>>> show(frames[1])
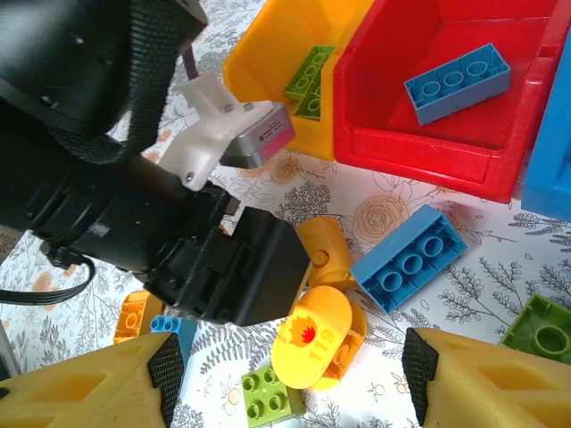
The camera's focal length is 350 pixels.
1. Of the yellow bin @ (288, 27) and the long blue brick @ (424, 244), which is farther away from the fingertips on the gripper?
yellow bin
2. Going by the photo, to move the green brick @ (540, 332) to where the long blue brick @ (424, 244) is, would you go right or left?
left
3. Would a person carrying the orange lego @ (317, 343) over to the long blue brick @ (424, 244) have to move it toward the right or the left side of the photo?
right
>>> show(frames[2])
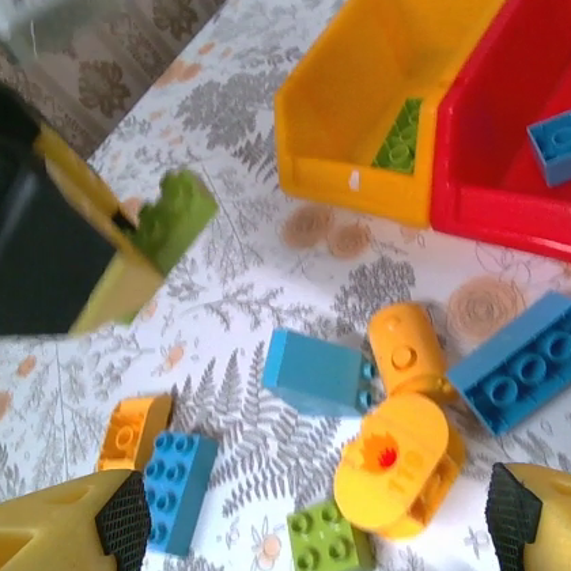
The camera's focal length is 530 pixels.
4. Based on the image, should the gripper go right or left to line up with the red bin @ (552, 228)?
right
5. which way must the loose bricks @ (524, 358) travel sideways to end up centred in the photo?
left
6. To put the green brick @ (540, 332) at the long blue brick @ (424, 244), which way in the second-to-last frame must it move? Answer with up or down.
up
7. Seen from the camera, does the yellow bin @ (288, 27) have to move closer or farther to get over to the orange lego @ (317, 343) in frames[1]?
closer
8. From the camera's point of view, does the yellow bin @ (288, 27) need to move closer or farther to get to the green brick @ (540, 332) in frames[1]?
closer
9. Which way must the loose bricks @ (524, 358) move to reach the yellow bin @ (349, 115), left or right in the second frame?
left
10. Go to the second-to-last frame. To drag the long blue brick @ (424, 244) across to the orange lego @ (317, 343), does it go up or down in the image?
down
